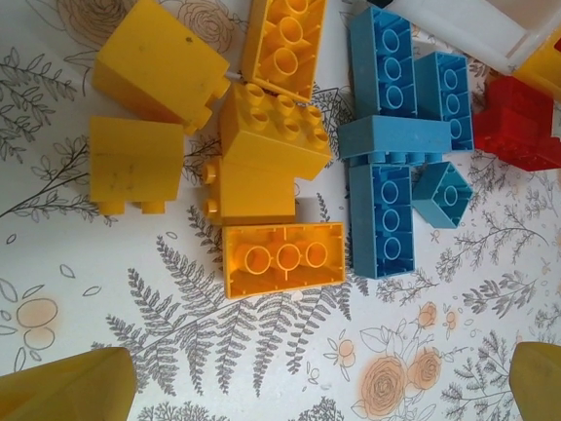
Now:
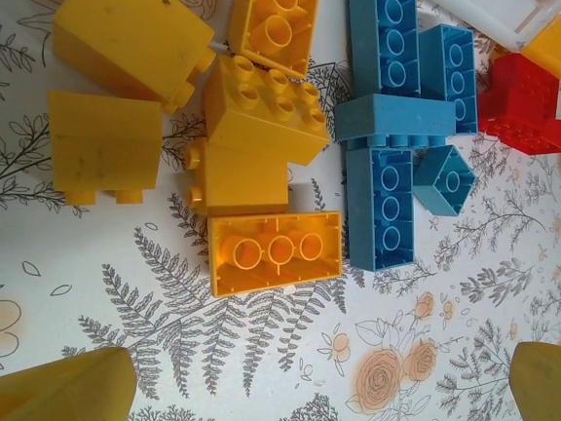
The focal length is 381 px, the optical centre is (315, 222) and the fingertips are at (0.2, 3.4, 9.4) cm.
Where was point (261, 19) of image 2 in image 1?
[270, 52]
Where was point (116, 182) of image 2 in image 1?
[143, 194]
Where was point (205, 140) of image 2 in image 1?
[220, 158]
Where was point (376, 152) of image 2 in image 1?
[376, 168]
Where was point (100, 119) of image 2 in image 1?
[132, 139]
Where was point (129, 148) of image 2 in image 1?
[155, 164]
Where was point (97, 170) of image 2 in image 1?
[127, 183]
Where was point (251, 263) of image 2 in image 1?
[261, 269]
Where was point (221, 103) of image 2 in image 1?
[235, 125]
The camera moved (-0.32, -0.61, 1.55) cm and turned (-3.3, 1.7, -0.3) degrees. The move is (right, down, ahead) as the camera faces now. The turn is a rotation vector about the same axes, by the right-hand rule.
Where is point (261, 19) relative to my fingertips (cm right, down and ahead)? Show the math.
Same point in image 1: (270, 52)
Lens distortion: small
Corrected for the turn = (270, 52) rotated by (3.3, -1.7, 0.3) degrees = (258, 24)
Parallax in y = 24 - 19 = 5 px, too small to triangulate
Estimated depth ≈ 16.0 cm
Right of the camera = (x - centre x) * depth / focal length = (261 - 315) * 16.0 / 381 = -2.3 cm
Down from the camera = (y - centre y) * depth / focal length = (19 - 222) * 16.0 / 381 = -8.5 cm
Offset = (right, down, depth) - fingertips = (-2.3, -8.5, 16.0) - (0.2, 3.4, 9.4) = (-2.5, -11.9, 6.6) cm
Between the fingers? no
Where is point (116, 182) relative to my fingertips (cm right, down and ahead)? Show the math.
Same point in image 1: (143, 194)
Lens distortion: small
Corrected for the turn = (143, 194) rotated by (3.3, -1.7, 0.3) degrees = (128, 170)
Parallax in x = 128 - 116 = 12 px
Pixels from centre = 128 - 315 = -187 px
Depth = (focal length * move right - pixels from centre * move ahead) / parallax = (381 * (-0.32) - (-187) * 1.55) / 12 = (-121.92 - (-289.85)) / 12 = 167.93 / 12 = 14.0 cm
Right of the camera = (x - centre x) * depth / focal length = (116 - 315) * 14.0 / 381 = -7.3 cm
Down from the camera = (y - centre y) * depth / focal length = (182 - 222) * 14.0 / 381 = -1.5 cm
Offset = (right, down, depth) - fingertips = (-7.3, -1.5, 14.0) - (0.2, 3.4, 9.4) = (-7.5, -4.9, 4.6) cm
Between the fingers? no
